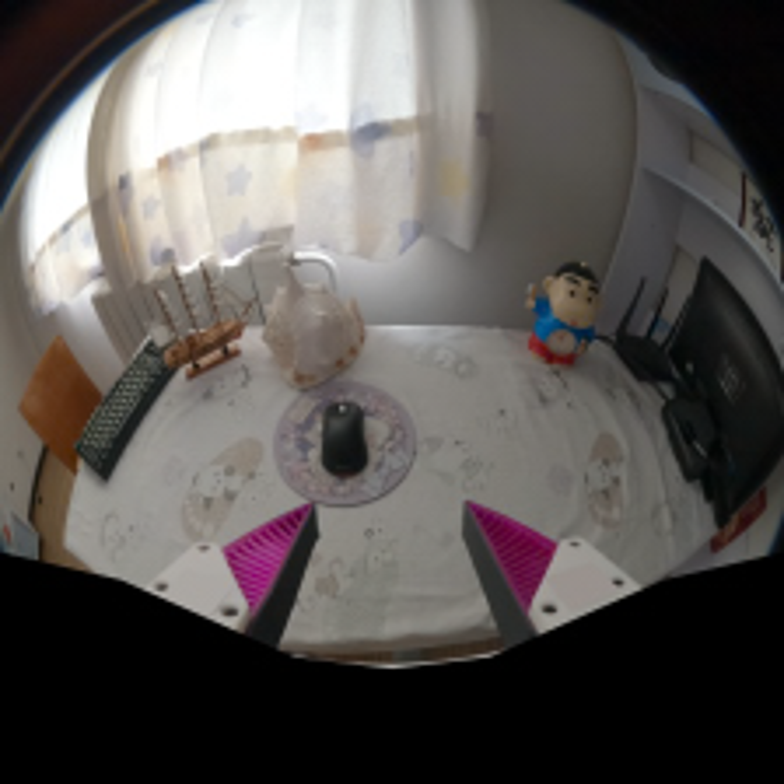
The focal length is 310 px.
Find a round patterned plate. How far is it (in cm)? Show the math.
Location: (390, 435)
Endpoints: (278, 444), (414, 444)
Span in pixels = 414 − 278 = 136 px
Actual span ≈ 21.4 cm
Distance = focal length × actual span ÷ span in pixels = 310 × 21.4 ÷ 136 = 48.8 cm
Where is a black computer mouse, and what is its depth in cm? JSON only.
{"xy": [344, 446], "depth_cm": 42.9}
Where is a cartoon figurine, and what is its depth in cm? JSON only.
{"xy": [568, 302], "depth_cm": 48.2}
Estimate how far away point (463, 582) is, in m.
0.33
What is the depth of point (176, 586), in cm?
6.2
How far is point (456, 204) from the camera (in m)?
0.60
